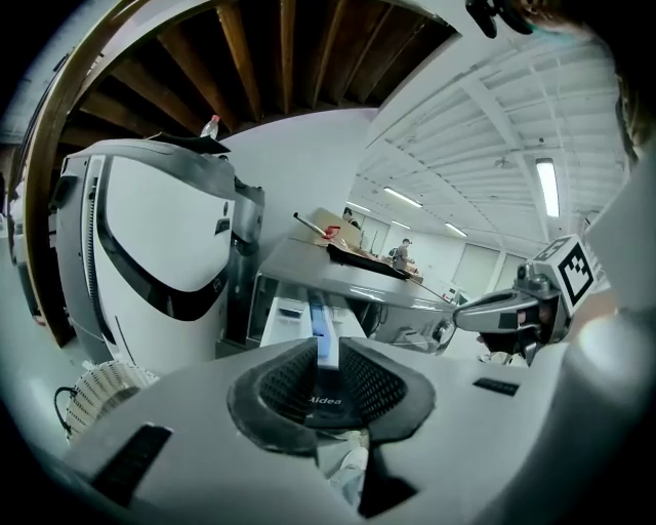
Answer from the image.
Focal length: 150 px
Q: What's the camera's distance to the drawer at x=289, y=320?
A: Approximately 229 mm.
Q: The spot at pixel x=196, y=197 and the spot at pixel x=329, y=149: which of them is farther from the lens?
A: The spot at pixel x=329, y=149.
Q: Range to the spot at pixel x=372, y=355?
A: Approximately 75 mm.
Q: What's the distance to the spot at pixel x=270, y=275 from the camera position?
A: Approximately 247 mm.
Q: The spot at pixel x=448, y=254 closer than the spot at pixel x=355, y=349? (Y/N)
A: N.
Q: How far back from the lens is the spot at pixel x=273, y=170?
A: Approximately 1339 mm.
